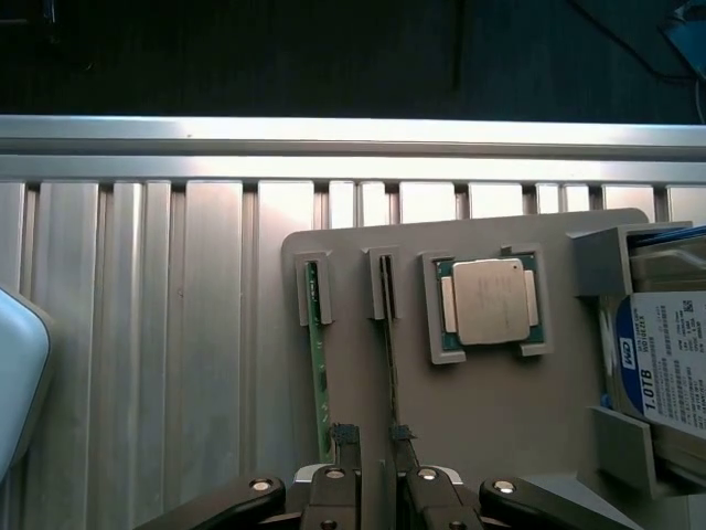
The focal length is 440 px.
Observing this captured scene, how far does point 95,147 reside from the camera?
0.797 feet

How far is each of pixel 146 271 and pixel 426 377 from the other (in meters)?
0.164

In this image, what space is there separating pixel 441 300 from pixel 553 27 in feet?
4.262

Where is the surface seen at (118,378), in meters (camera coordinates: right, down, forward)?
(-0.126, 0.058, 0.233)

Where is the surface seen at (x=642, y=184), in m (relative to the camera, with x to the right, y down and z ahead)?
(0.173, -0.051, 0.256)

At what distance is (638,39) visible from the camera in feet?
3.979

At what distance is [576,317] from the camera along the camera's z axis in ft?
0.784

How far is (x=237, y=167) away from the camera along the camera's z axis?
0.246 metres

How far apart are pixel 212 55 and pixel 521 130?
1.092 metres

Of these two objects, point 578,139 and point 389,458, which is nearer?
point 389,458

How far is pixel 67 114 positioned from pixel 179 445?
116.5cm

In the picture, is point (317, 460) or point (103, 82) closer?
point (317, 460)

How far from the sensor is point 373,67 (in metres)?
1.143

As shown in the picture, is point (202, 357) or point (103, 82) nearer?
point (202, 357)

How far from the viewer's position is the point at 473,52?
1168 mm

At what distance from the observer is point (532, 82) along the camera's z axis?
1.172 m

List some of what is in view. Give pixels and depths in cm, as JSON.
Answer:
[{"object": "blue-white label", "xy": [663, 363], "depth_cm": 18.9}, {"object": "square silver CPU chip", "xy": [491, 300], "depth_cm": 22.3}, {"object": "ribbed aluminium table", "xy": [142, 331], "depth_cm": 23.6}, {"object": "matte grey holder plate", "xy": [495, 407], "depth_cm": 23.2}]

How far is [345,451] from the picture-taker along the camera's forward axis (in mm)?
125
